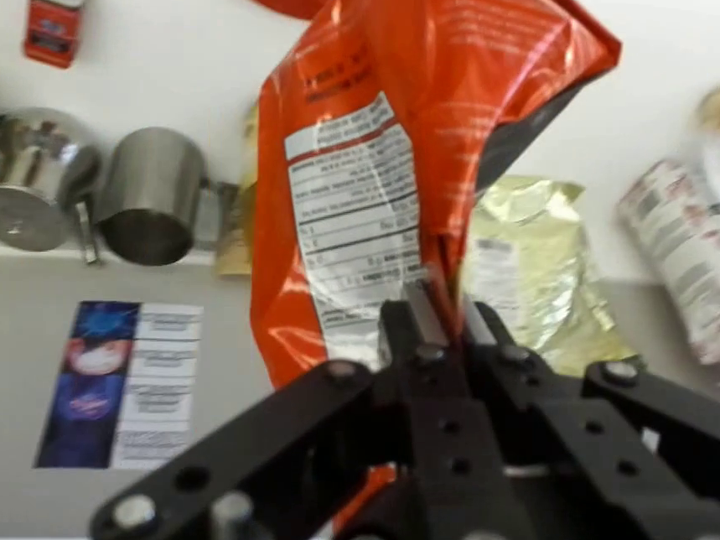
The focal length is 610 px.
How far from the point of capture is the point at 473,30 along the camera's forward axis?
143 millimetres

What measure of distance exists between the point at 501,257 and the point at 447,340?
607mm

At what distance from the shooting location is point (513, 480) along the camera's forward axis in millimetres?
96

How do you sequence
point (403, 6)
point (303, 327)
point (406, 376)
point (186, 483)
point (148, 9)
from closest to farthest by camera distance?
1. point (186, 483)
2. point (406, 376)
3. point (403, 6)
4. point (303, 327)
5. point (148, 9)

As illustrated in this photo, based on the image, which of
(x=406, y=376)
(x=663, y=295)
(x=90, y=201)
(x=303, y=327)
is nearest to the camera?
(x=406, y=376)

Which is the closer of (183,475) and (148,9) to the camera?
(183,475)

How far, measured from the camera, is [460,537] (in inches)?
2.94

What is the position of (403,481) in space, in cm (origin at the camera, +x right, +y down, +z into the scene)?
(0.7, 3.3, 9.7)

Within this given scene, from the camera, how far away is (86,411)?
0.578m

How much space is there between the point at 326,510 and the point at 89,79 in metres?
0.642

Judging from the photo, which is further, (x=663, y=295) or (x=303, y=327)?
(x=663, y=295)

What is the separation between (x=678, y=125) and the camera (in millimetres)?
729

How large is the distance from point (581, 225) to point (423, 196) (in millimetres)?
673

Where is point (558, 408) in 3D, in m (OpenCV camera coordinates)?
(0.033, 0.023, 0.106)

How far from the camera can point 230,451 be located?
9.7cm

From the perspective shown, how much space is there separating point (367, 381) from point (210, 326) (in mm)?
573

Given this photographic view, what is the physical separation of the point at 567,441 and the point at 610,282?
0.746 meters

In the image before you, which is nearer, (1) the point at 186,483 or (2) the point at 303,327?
(1) the point at 186,483

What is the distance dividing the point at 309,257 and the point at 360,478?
69 mm

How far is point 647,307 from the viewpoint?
77.5 centimetres

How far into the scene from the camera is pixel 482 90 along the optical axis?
0.142 m

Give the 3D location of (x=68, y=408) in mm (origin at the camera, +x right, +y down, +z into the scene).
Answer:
(-281, 134, 576)

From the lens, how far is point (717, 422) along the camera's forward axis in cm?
11.1
